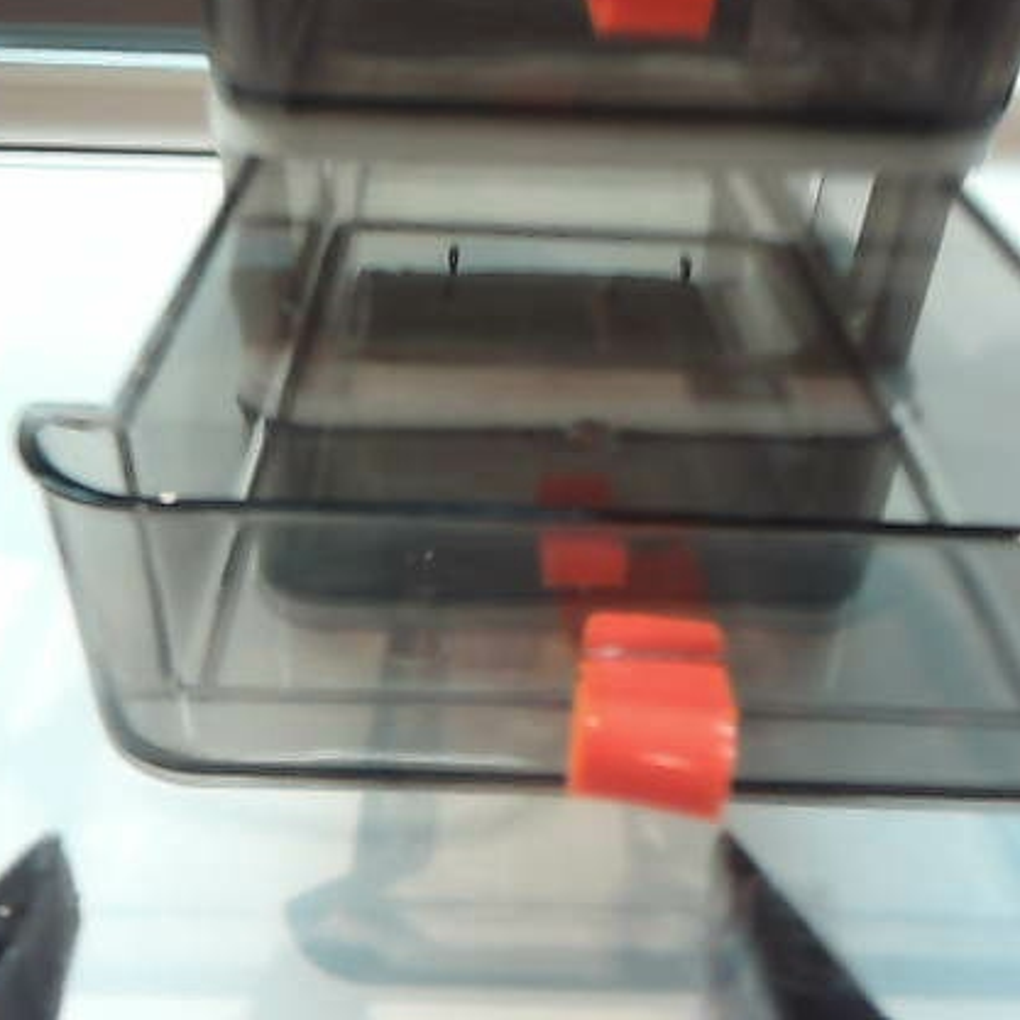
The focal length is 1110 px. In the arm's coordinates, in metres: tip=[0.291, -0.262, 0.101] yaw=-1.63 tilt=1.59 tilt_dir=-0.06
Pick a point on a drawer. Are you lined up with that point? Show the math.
Drawer: pixel (651, 732)
Spot straight below the gripper: below the picture
Offset right in the picture ~ 0.024 m
Offset up in the picture ~ 0.015 m
Picture right, in the arm's axes = (cos(yaw), sin(yaw)) = (cos(-1.63), sin(-1.63)) = (-0.059, -0.998)
Picture up, in the arm's axes = (-sin(yaw), cos(yaw)) = (0.998, -0.059)
Move = offset right * picture right + offset up * picture up = 0.024 * (-0.059, -0.998) + 0.015 * (0.998, -0.059) = (0.014, -0.025) m
New position = tip + move = (0.291, -0.262) + (0.014, -0.025) = (0.305, -0.287) m
Length of the move = sqrt(0.014**2 + (-0.025)**2) = 0.029 m
Lined up (within 0.02 m)? 0.029 >= 0.02, so no
